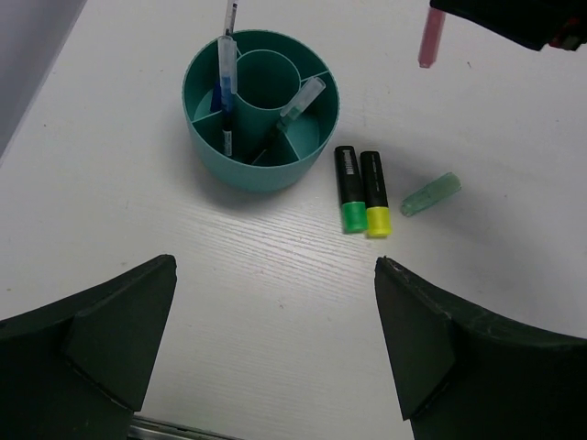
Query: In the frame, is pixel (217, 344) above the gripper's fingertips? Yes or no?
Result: No.
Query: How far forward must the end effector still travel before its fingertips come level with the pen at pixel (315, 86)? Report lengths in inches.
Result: 7.4 inches.
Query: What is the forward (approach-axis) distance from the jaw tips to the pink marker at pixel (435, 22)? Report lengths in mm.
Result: 202 millimetres.
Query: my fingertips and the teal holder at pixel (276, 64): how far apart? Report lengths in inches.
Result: 9.6 inches.
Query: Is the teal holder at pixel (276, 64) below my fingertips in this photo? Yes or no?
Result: No.
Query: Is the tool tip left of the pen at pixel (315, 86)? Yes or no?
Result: Yes.
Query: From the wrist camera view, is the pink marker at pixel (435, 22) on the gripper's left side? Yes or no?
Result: No.
